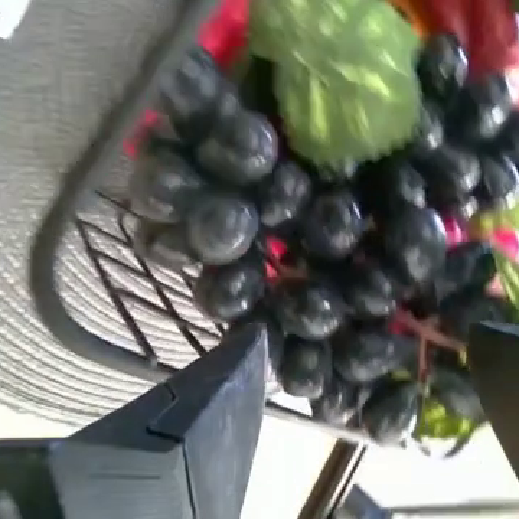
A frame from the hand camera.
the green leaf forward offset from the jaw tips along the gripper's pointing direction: 3.6 centimetres
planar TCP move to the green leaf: left: 0.9 centimetres, up: 5.9 centimetres
